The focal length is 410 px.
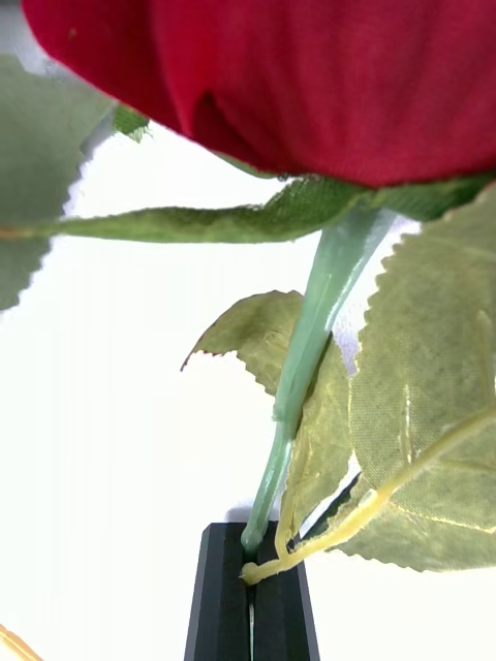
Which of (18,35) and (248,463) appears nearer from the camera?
(18,35)

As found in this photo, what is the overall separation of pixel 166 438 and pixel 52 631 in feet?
0.276

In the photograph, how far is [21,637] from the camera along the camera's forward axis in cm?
12.7

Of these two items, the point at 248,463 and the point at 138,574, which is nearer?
the point at 248,463

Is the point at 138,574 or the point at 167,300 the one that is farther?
the point at 138,574

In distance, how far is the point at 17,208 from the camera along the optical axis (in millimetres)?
80

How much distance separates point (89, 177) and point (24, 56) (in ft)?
0.072

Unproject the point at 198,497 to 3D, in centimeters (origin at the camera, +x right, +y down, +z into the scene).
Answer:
(-1.1, 4.1, 10.0)

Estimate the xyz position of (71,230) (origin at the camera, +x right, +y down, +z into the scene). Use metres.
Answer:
(-0.035, -0.020, 0.082)

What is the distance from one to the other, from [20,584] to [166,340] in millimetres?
94

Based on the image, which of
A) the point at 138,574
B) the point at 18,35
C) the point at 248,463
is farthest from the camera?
the point at 138,574

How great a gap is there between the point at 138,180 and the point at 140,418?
5.2 centimetres

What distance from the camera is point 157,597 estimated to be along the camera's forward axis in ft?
0.372

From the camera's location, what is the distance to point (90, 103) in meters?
0.073

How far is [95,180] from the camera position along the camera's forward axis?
78 mm

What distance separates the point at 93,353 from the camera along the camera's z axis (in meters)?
0.089

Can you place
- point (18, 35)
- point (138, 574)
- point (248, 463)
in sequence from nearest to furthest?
point (18, 35), point (248, 463), point (138, 574)

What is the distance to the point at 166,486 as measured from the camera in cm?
10.0

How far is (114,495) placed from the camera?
10.3 cm

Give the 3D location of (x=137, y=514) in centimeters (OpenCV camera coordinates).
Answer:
(-2.7, 4.7, 10.5)

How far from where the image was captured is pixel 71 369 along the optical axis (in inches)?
3.57

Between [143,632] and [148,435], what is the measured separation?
2.72 inches

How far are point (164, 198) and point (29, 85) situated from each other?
31 mm
